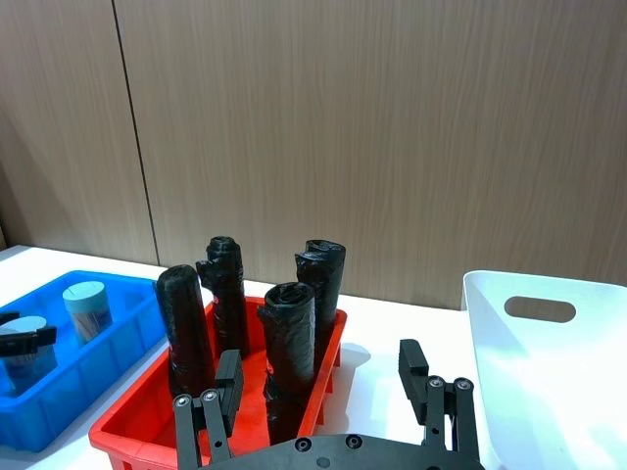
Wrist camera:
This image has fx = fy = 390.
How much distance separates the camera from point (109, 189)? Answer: 726 mm
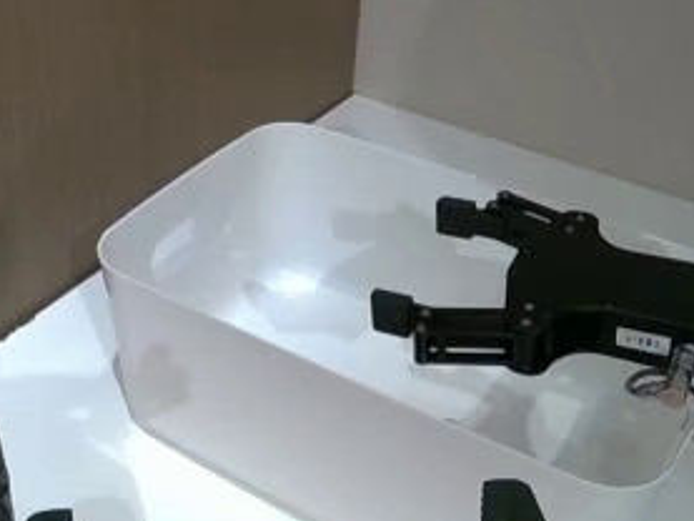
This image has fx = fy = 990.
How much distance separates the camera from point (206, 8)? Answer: 677 mm
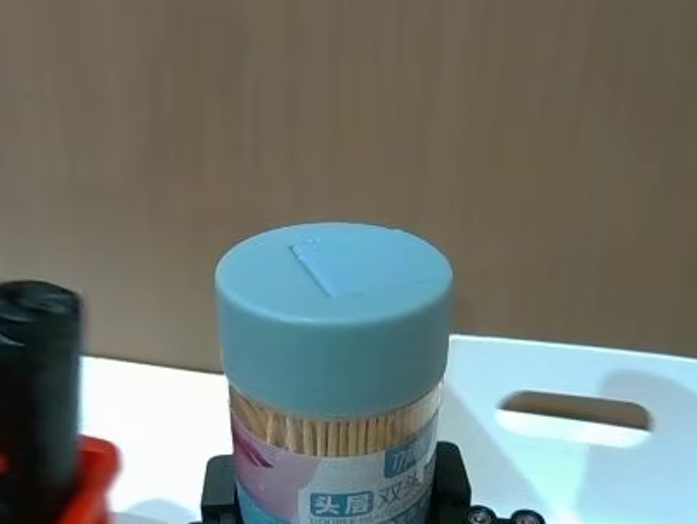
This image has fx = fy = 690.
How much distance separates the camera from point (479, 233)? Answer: 430 mm
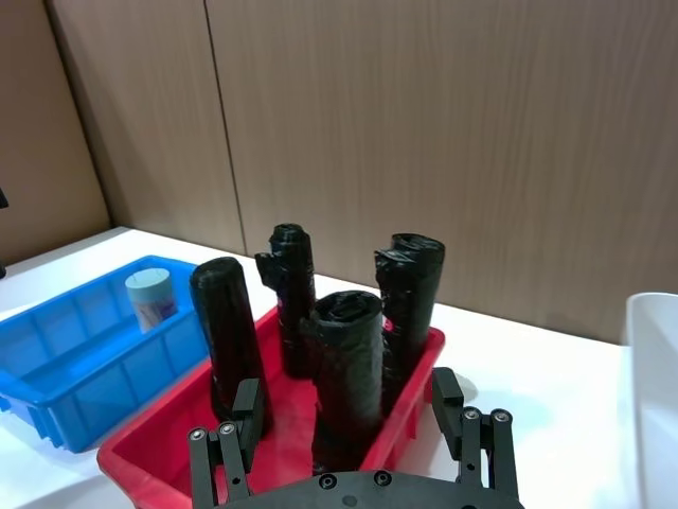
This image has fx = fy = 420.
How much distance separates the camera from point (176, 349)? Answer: 439 mm
